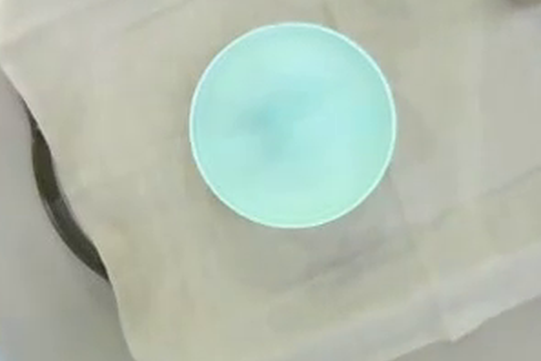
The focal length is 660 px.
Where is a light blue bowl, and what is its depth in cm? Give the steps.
Location: (292, 115)
Opposite edges: (190, 124), (396, 124)
Apparent size = 396 - 190 = 206 px
Real size ~ 11.5 cm
Depth = focal length * real size / apparent size = 660 * 11.5 / 206 = 36.8 cm
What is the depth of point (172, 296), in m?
0.429
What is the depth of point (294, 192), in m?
0.375
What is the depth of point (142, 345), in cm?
42.8
